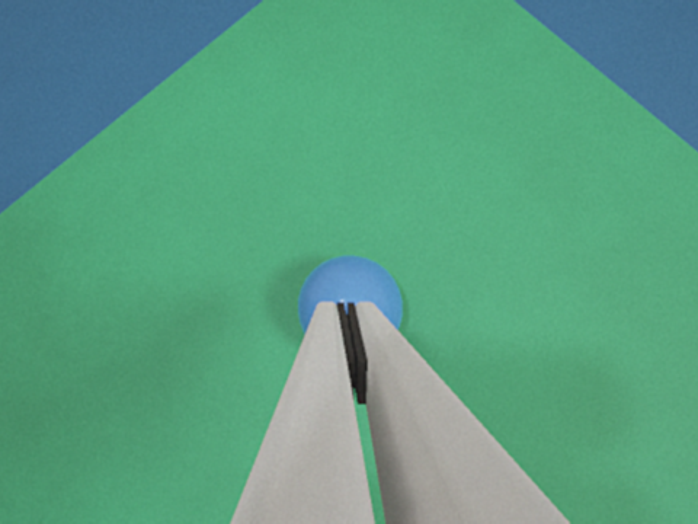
> Would the ball at (349, 286) be more than 41 centimeters from the camera in this shot?
No
> Distance of the spot at pixel (163, 457) from the lens?
24.7 centimeters
> I'm wondering how far the spot at pixel (163, 457) is from the spot at pixel (127, 403).
3.2 centimeters
> From the camera, how far is the spot at pixel (86, 470)?
25.1 centimeters
